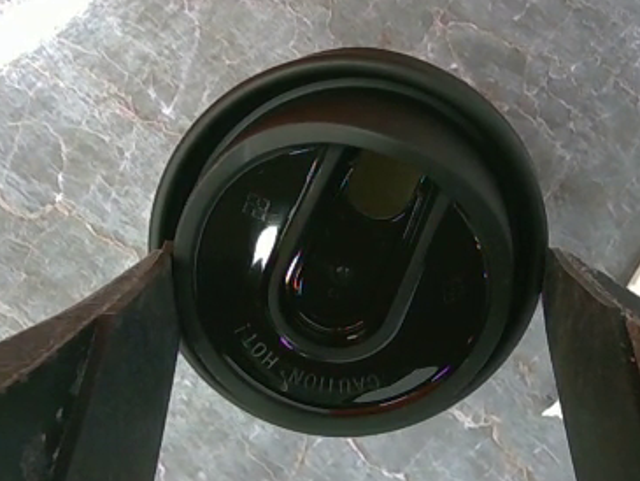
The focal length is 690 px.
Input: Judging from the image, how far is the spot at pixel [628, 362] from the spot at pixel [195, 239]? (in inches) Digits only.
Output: 3
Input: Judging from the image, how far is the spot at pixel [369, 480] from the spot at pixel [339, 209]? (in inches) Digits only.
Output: 7
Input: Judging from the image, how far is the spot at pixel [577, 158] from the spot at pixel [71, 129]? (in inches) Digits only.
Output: 7
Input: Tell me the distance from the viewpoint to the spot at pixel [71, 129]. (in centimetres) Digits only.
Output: 25
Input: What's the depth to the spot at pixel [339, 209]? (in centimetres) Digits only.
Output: 15
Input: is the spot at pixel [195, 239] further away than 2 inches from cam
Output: yes
